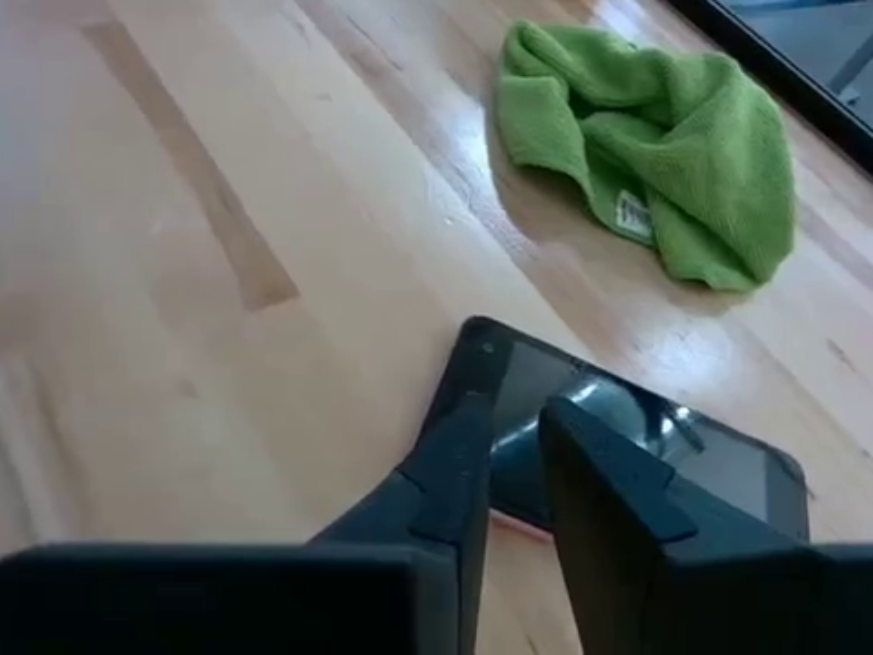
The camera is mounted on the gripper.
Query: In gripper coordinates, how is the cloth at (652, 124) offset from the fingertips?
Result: 0.083m right, 0.046m up, 0.234m forward
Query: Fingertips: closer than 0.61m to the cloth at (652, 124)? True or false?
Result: true
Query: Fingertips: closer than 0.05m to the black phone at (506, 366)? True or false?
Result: false
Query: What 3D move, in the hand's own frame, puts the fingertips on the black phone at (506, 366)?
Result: 0.001m right, 0.036m down, 0.106m forward
